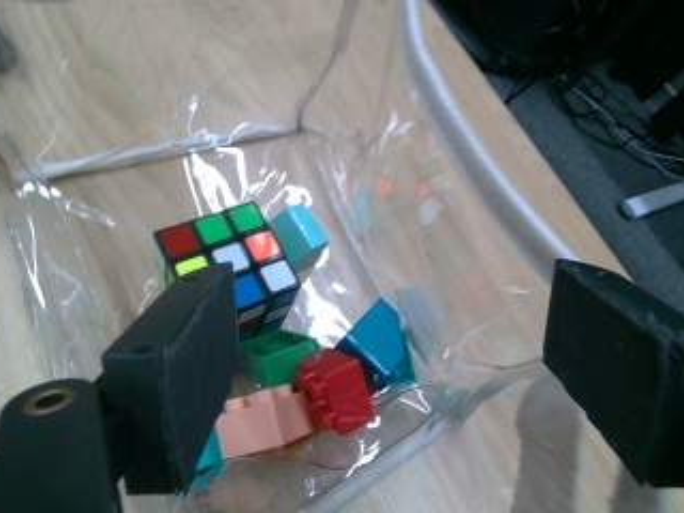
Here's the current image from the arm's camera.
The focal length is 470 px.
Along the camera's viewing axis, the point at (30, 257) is 259 millimeters out.
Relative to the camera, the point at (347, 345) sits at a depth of 236 millimeters.
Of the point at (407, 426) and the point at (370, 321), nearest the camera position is the point at (370, 321).
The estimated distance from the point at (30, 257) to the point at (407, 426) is 235 millimeters.
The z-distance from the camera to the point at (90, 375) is 241 millimeters.
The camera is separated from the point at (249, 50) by 386 millimeters.
